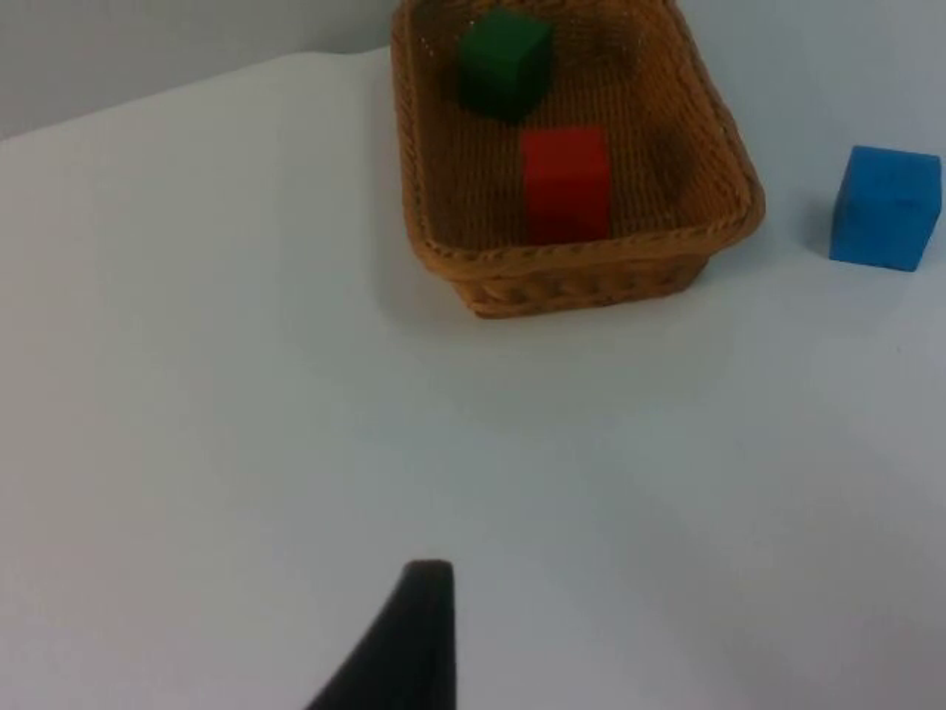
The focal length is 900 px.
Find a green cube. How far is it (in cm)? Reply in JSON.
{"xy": [506, 58], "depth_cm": 60.1}
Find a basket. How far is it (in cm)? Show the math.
Position in the image: (733, 179)
Edge pixels: (400, 164), (739, 134)
Size in the image = sqrt((739 - 400)**2 + (164 - 134)**2) = 340 px
Real size ~ 19.7 cm
Depth = focal length * real size / size in the image = 900 * 19.7 / 340 = 52.1 cm
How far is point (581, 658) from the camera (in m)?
0.40
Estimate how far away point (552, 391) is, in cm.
50.0
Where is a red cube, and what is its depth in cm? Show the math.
Position in the image: (565, 179)
Edge pixels: (523, 187), (611, 182)
Size in the image = sqrt((611 - 523)**2 + (187 - 182)**2) = 88 px
Real size ~ 5.1 cm
Depth = focal length * real size / size in the image = 900 * 5.1 / 88 = 52.2 cm
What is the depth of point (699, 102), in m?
0.56
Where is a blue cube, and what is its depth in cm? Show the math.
Position in the image: (887, 206)
Edge pixels: (879, 266), (895, 152)
Size in the image = sqrt((895 - 879)**2 + (266 - 152)**2) = 115 px
Real size ~ 6.7 cm
Depth = focal length * real size / size in the image = 900 * 6.7 / 115 = 52.4 cm
